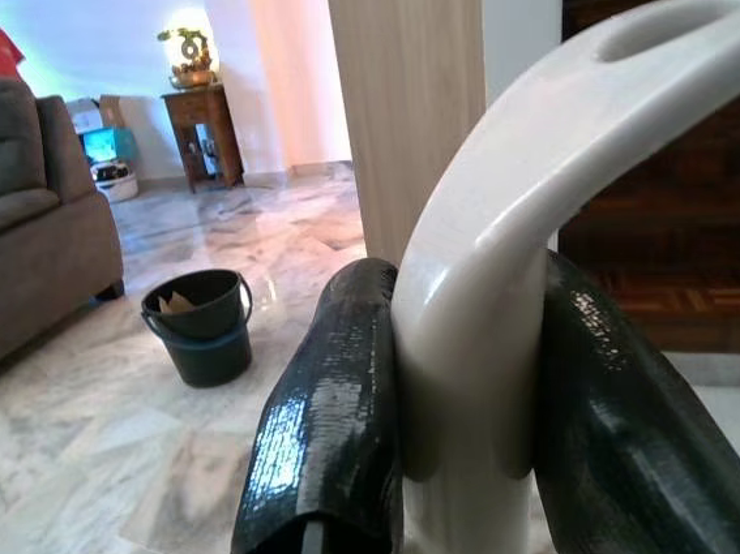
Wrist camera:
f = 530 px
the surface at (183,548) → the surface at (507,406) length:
119 cm
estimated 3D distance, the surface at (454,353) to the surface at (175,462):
138 cm
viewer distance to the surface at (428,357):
6 cm
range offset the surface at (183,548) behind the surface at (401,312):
99 cm
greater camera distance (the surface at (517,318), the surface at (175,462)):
the surface at (175,462)
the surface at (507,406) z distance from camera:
7 cm
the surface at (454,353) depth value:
6 cm
